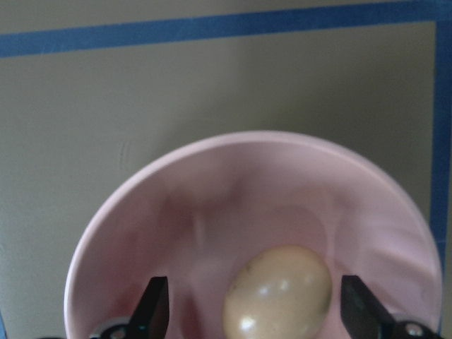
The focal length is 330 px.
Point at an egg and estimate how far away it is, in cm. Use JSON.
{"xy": [278, 296], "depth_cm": 14.1}
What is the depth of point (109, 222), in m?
0.112
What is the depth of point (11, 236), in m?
0.162
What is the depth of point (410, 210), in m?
0.116
